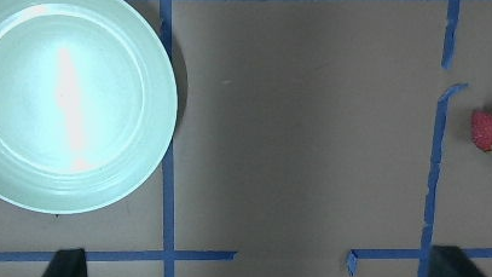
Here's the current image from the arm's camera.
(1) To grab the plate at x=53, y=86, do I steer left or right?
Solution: left
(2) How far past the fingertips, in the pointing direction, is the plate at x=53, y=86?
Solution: 12.7in
